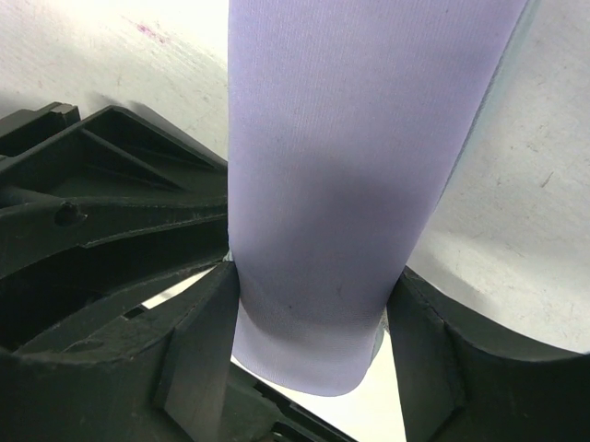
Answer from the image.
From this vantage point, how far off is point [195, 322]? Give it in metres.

0.094

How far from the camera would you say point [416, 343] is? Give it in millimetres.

99

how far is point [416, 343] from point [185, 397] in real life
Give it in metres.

0.056

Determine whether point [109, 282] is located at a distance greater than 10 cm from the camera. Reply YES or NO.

YES.

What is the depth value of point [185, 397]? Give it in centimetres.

8.8

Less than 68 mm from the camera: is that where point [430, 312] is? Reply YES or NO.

NO.

